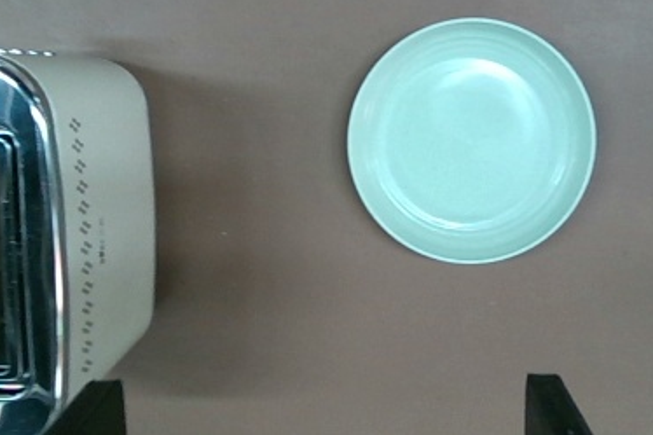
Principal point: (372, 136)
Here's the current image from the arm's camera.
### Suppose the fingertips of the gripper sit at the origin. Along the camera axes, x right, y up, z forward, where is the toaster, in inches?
(-7.7, 2.2, 9.0)

